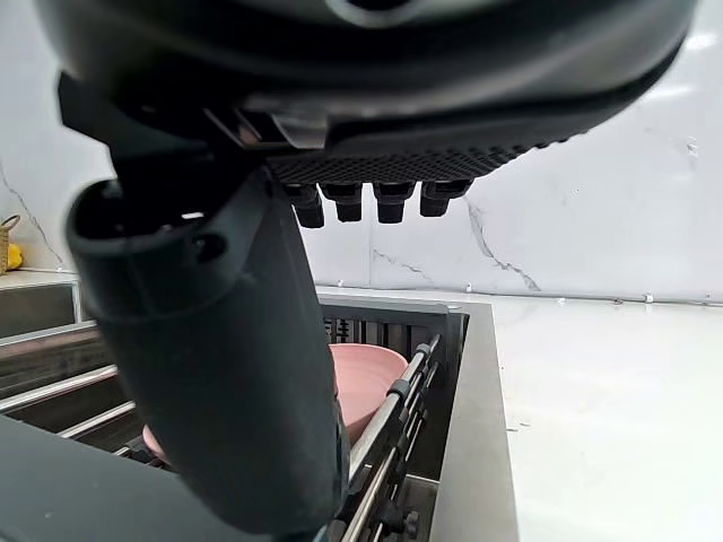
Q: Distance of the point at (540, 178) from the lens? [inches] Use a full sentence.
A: Relative to the camera, the point at (540, 178) sits at a depth of 18.7 in.
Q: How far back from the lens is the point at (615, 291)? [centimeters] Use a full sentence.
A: From the lens, the point at (615, 291) is about 45.9 cm away.
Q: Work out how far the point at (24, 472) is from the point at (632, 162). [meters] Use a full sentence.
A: The Euclidean distance from the point at (24, 472) to the point at (632, 162) measures 0.590 m.
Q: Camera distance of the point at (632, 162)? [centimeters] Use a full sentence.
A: The camera is separated from the point at (632, 162) by 44.1 cm.
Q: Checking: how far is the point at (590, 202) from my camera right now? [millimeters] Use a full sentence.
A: The range from the camera to the point at (590, 202) is 460 mm.
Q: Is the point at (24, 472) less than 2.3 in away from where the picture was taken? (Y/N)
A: N.
